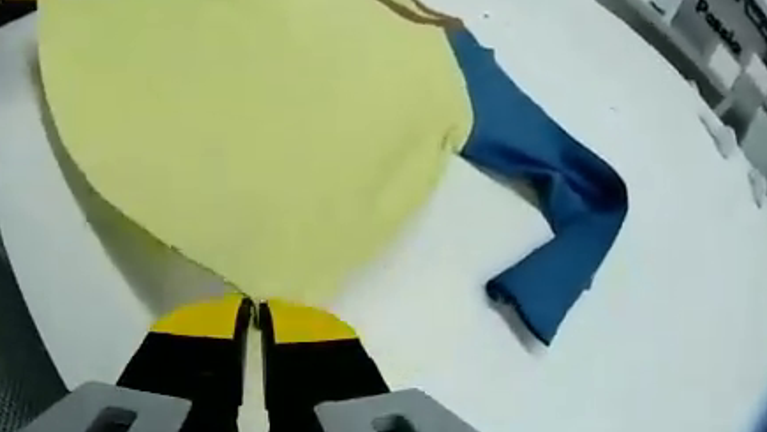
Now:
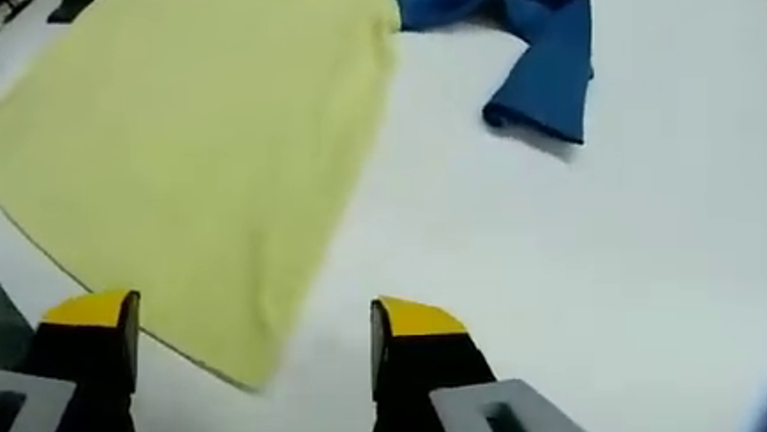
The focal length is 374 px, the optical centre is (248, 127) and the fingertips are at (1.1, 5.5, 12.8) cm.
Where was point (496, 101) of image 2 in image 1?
[501, 279]
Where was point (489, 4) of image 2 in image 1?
[541, 178]
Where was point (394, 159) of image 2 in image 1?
[401, 290]
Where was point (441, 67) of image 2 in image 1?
[475, 213]
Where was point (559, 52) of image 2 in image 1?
[574, 256]
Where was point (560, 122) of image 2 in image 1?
[540, 322]
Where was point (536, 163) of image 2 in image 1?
[508, 347]
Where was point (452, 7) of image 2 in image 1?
[510, 161]
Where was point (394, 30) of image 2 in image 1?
[453, 151]
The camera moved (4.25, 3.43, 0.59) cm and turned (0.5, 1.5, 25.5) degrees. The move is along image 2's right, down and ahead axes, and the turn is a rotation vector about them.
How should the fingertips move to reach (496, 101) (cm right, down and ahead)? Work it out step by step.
Same point in image 1: (501, 279)
Lens distortion: too large to triangulate
Estimated depth ≈ 17.5 cm
Right of the camera ≈ 13.8 cm
Down from the camera ≈ -1.5 cm
From the fingertips = (right, down, depth) − fingertips = (13.8, -1.5, 17.5) − (1.1, 5.5, 12.8) = (12.7, -7.0, 4.7) cm
Between the fingers? no
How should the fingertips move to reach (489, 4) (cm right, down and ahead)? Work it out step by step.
Same point in image 1: (541, 178)
Lens distortion: too large to triangulate
Estimated depth ≈ 23.2 cm
Right of the camera ≈ 18.5 cm
Down from the camera ≈ -9.5 cm
From the fingertips = (right, down, depth) − fingertips = (18.5, -9.5, 23.2) − (1.1, 5.5, 12.8) = (17.4, -15.0, 10.4) cm
Between the fingers? no
